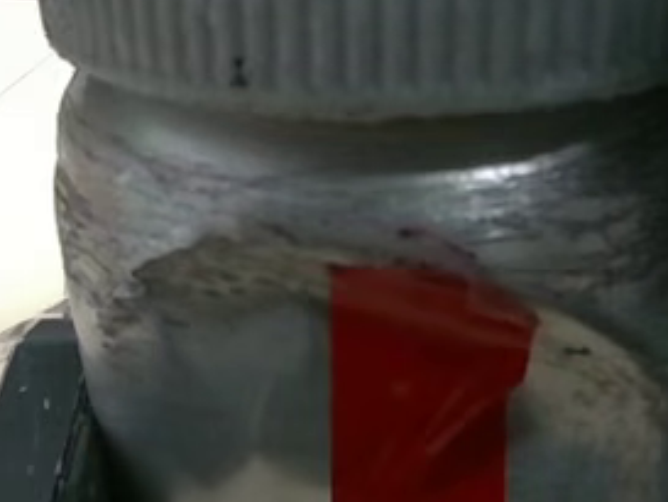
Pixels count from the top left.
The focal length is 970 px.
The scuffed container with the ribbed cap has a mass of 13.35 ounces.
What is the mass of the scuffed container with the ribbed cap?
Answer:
13.35 ounces
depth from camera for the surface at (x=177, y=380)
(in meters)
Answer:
About 0.062 metres
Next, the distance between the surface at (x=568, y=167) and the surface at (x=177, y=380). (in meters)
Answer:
About 0.028 metres
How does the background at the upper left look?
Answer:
Pale and bright
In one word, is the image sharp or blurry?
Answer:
Blurry
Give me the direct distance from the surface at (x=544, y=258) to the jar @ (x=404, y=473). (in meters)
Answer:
About 0.016 metres
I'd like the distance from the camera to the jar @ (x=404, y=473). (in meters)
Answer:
About 0.061 metres
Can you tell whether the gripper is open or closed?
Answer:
No, it can't be told
